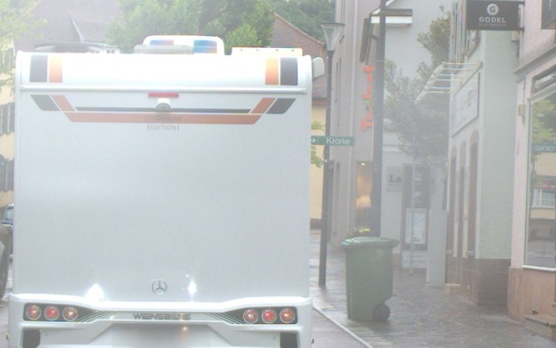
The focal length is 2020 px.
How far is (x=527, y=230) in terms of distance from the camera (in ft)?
103

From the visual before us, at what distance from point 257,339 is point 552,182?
1267 cm

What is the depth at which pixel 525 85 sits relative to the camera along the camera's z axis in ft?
103

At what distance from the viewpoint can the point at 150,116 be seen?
14.6 metres

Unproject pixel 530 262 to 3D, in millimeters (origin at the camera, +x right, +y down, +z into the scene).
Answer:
(3436, 1197, 27693)

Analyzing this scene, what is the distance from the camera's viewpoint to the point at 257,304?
1457 cm

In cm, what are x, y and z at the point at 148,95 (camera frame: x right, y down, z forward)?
(-93, -56, 1458)

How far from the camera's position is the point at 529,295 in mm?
27686

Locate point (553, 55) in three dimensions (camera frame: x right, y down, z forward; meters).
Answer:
(3.55, -1.51, 26.31)

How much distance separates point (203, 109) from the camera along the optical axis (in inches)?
576

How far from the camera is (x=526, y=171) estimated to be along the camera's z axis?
3139cm

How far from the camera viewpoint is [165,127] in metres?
14.6

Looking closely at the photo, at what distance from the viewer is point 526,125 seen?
31413 mm
